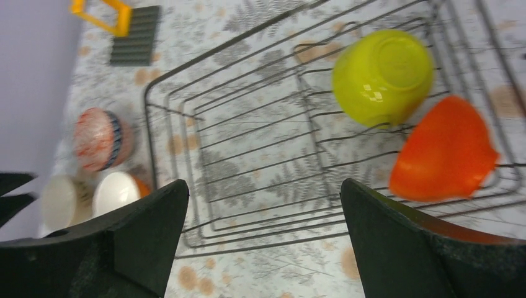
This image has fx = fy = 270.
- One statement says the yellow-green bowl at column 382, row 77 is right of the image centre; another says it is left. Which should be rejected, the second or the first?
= the second
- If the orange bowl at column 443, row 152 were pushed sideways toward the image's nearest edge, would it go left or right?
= right
